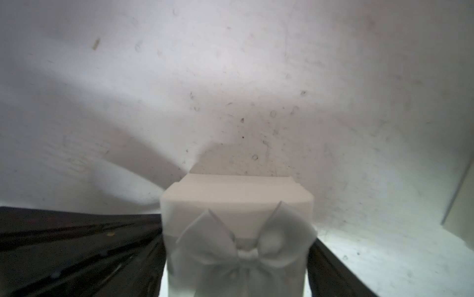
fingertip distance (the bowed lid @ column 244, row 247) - 2 cm.
